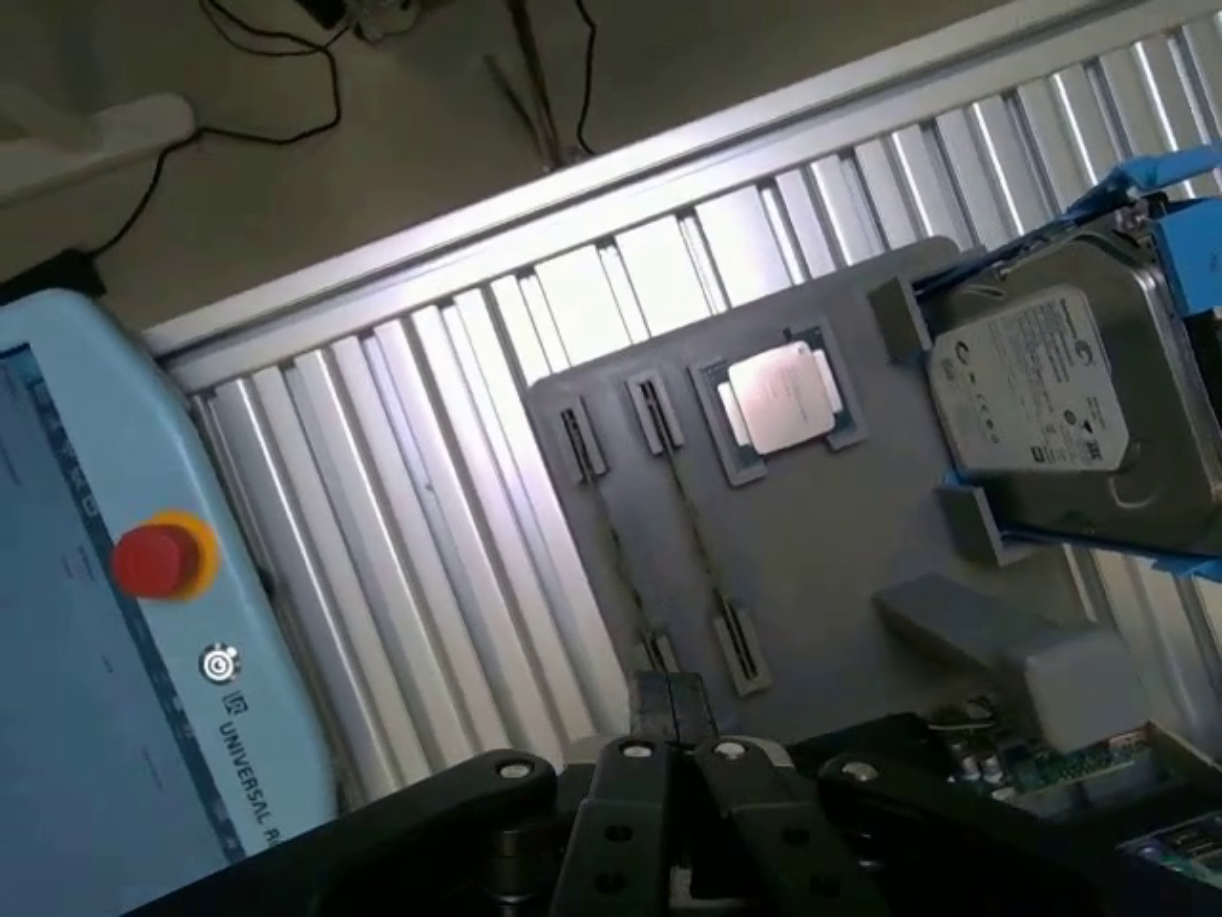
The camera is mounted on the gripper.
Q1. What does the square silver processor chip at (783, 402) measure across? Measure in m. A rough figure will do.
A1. 0.05m

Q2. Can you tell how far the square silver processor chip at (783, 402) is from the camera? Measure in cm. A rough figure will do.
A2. 33cm

